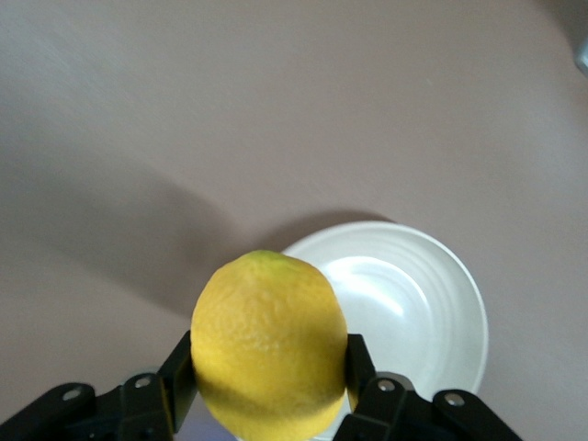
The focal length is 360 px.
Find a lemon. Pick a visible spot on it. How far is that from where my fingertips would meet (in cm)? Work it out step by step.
Where the fingertips would meet: at (274, 359), depth ≈ 16.4 cm
Lemon: at (268, 333), depth ≈ 11.6 cm
Ahead = object depth - fingertip depth = 11.6 - 16.4 = -4.8 cm
Right of the fingertips ≈ 0.1 cm
Down from the fingertips ≈ -2.7 cm
Total distance = √(ahead² + right² + down²) = √((-4.8)² + 0.1² + (-2.7)²) = 5.5 cm
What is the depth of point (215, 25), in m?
0.219
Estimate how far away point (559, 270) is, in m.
0.308
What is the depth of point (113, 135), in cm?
21.5
